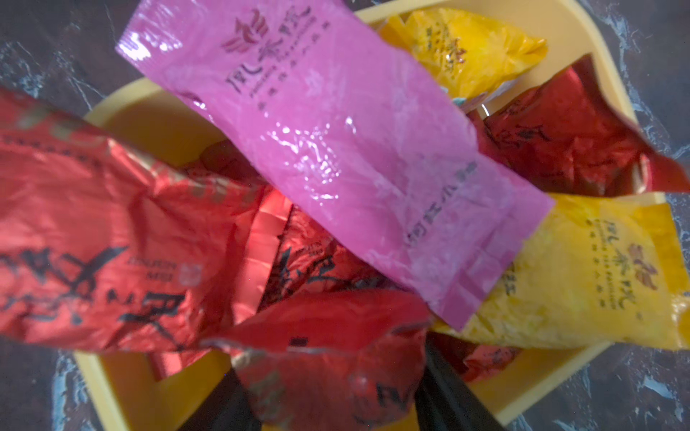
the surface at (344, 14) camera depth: 0.07 metres.
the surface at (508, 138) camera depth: 0.13 metres.
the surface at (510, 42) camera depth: 0.11 metres.
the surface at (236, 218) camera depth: 0.08 metres.
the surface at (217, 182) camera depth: 0.07 metres.
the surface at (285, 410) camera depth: 0.06 metres.
